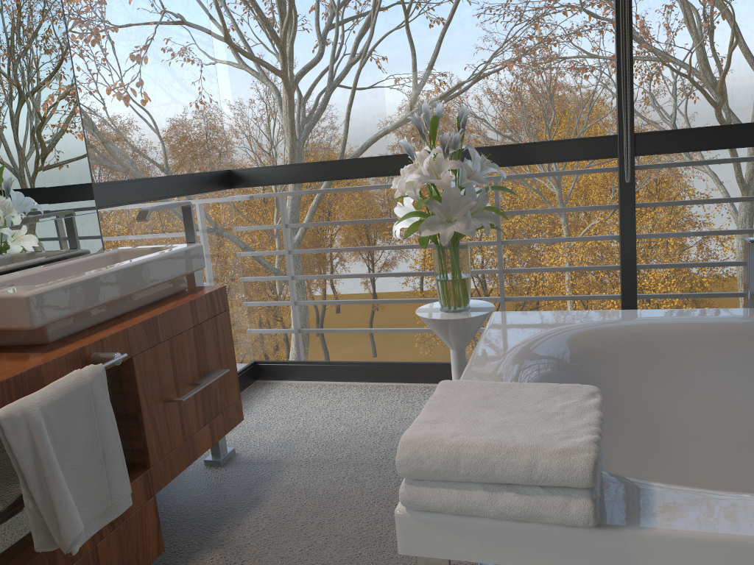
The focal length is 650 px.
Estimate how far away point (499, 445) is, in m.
1.083
